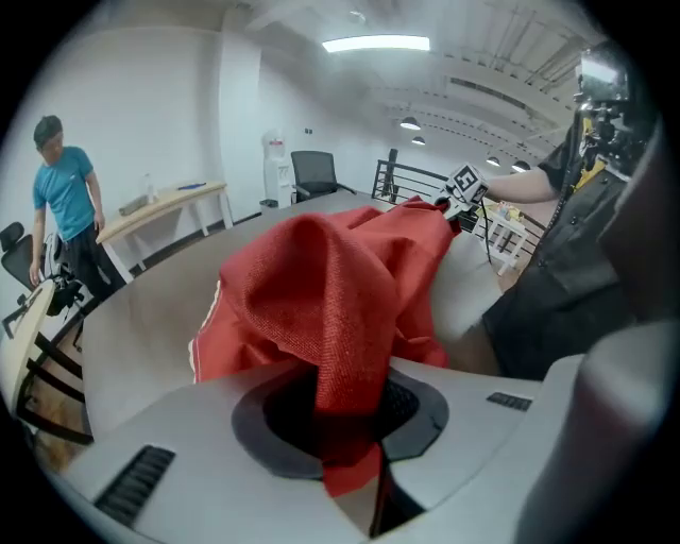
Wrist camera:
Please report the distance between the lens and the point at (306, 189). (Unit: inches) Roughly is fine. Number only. 59
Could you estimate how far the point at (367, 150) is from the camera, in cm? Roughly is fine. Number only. 445
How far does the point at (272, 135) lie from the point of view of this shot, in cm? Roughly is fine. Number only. 182
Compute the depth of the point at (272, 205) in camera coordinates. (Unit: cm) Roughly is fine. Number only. 211
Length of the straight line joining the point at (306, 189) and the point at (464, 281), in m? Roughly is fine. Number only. 1.56
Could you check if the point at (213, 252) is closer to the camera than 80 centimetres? yes
